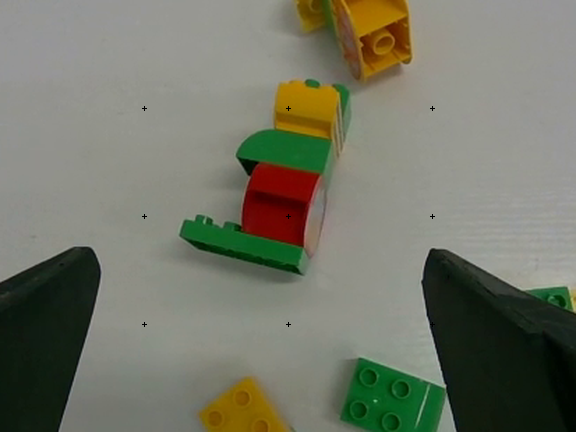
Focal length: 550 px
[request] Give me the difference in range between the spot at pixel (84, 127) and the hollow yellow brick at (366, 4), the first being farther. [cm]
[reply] about 5.7 cm
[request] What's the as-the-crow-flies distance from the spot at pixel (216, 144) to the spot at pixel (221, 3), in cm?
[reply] about 10.7 cm
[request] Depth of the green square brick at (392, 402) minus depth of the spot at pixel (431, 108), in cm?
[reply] about -6.2 cm
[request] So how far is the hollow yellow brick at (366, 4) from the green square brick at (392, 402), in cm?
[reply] about 21.0 cm
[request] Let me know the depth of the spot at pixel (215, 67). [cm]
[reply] about 35.6 cm
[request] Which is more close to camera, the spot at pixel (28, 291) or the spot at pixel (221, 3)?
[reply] the spot at pixel (28, 291)
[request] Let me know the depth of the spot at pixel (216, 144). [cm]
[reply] about 34.0 cm
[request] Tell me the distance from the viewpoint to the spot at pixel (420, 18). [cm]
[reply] about 34.7 cm
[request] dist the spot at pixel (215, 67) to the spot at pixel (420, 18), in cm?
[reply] about 13.6 cm
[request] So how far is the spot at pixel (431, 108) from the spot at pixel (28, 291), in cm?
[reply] about 27.1 cm
